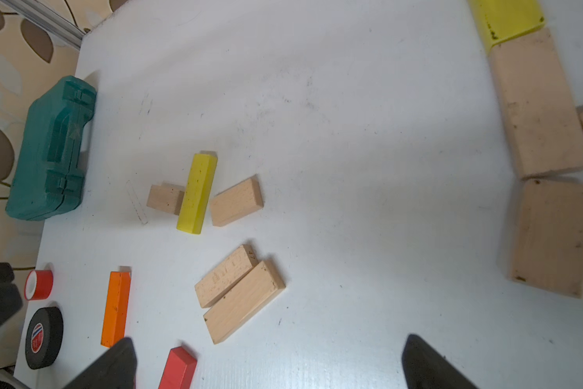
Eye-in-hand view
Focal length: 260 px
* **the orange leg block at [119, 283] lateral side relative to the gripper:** left
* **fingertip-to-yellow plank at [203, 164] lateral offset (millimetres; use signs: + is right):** -72
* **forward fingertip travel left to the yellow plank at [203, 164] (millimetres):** 241
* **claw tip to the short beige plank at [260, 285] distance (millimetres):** 149
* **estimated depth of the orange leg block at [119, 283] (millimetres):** 357
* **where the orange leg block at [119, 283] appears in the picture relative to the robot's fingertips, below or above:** above
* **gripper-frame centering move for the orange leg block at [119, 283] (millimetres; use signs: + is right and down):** [-194, 162]
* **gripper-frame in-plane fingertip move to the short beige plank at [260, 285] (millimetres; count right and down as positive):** [-2, 83]
